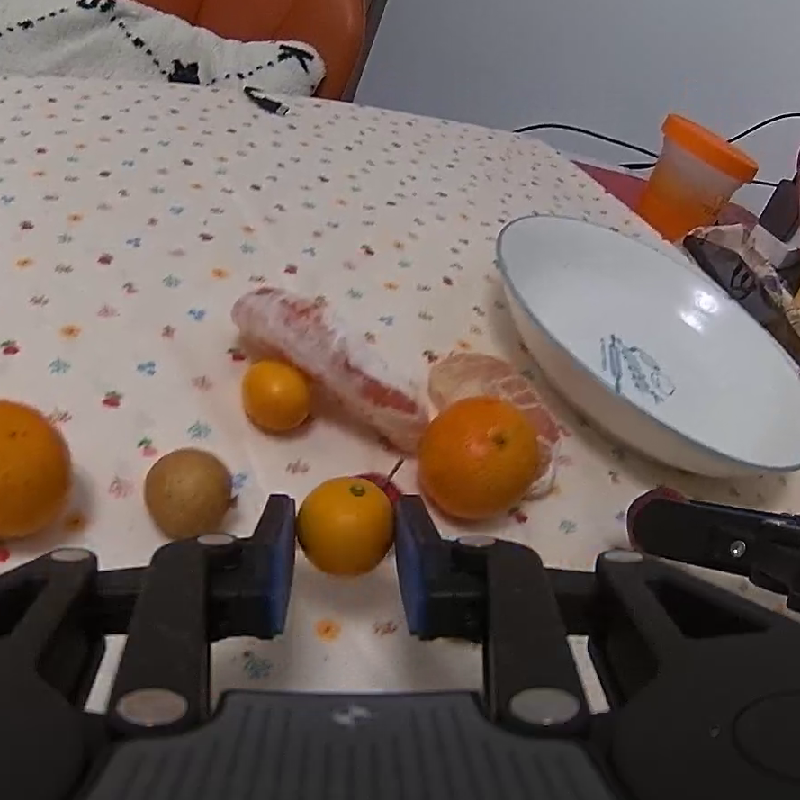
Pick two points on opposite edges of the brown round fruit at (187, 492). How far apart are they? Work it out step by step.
Real size: about 2.6 cm
Opposite edges: (144, 501), (233, 483)
Apparent size = sqrt((233 - 144)^2 + (501 - 483)^2) = 91 px
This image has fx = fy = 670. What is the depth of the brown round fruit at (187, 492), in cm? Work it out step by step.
Distance from the camera = focal length * real size / apparent size = 670 * 2.6 / 91 = 19.1 cm
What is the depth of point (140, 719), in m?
0.058
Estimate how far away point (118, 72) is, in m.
0.739
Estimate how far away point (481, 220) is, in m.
0.442
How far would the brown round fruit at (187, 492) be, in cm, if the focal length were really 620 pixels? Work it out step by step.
Distance from the camera = focal length * real size / apparent size = 620 * 2.6 / 91 = 17.7 cm
